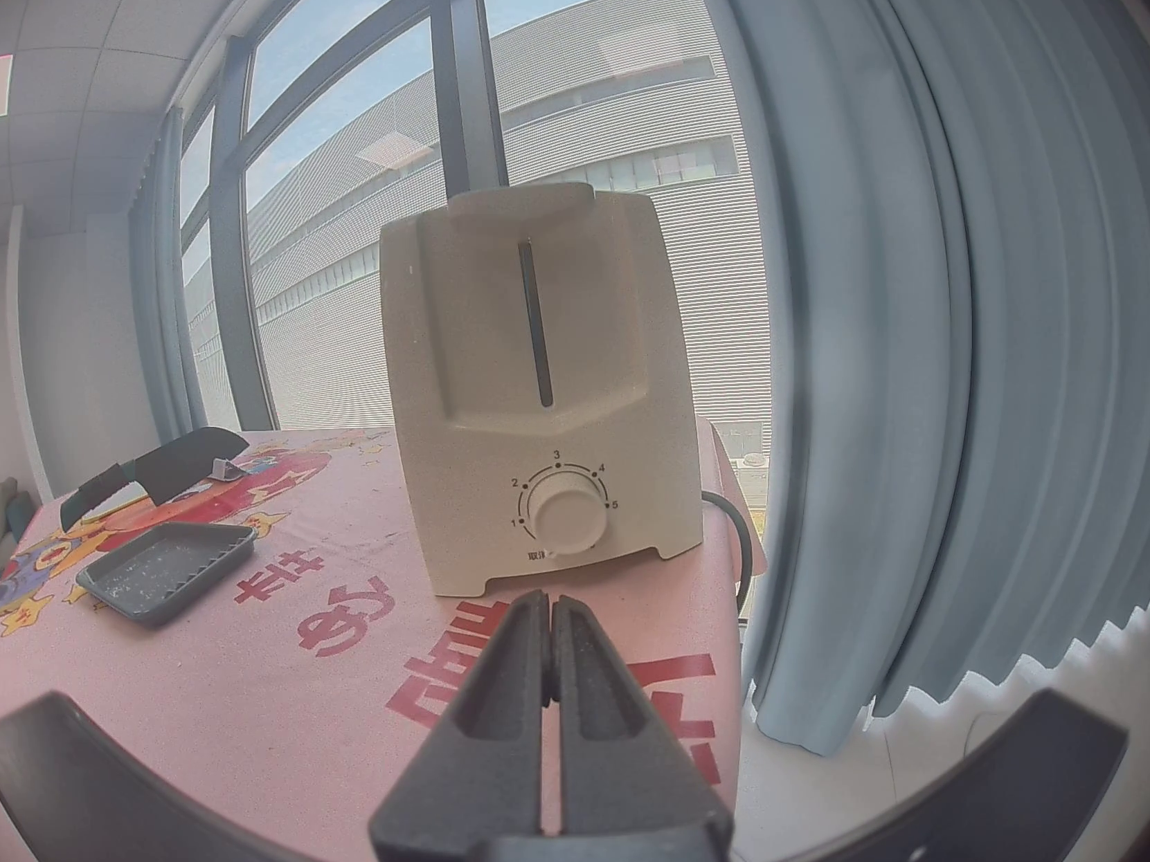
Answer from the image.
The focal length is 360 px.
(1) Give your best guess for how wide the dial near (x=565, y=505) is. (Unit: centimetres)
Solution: Somewhere near 3.0 cm.
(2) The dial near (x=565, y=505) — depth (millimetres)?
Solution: It's 129 mm away.
